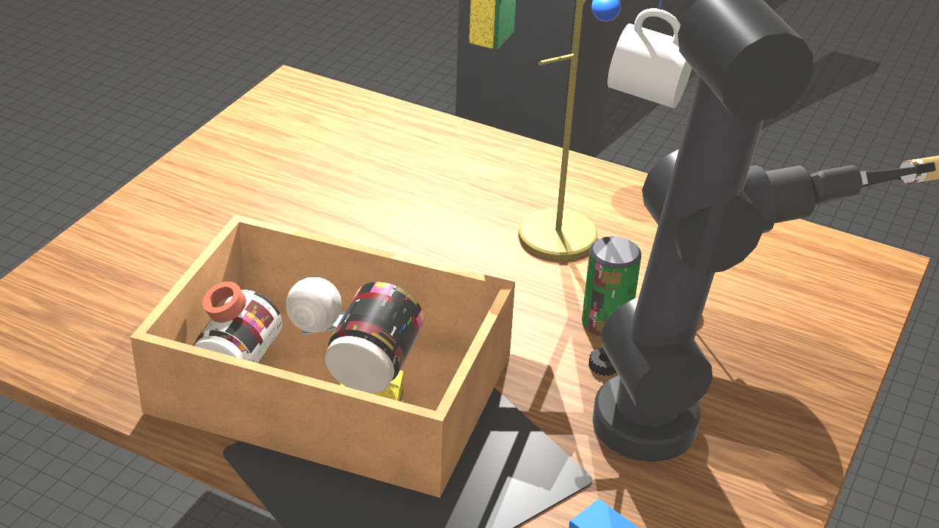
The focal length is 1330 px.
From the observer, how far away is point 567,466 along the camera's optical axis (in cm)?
154.4

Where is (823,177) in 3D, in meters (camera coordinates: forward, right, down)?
(1.413, 0.377, -0.093)

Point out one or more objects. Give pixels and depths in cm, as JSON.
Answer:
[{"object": "mug", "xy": [650, 62], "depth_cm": 164.8}, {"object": "ball", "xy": [313, 304], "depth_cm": 156.7}]

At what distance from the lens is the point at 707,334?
1747mm

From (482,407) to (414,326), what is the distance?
144 millimetres

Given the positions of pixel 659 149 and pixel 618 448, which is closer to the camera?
pixel 618 448

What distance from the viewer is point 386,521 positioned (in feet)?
4.81

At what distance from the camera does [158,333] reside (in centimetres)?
155.5

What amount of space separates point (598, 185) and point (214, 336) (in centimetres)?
69.0

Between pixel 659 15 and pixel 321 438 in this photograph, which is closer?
pixel 321 438

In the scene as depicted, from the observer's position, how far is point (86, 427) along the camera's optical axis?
1594 millimetres

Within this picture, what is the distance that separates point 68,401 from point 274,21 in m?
2.68

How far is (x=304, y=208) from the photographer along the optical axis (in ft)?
6.36

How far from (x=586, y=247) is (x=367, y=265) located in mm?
354

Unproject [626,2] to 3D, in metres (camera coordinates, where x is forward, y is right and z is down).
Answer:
(4.307, 0.509, -0.850)

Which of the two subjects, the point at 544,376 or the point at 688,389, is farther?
the point at 544,376

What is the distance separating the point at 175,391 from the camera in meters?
1.54

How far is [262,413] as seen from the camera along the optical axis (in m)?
1.51
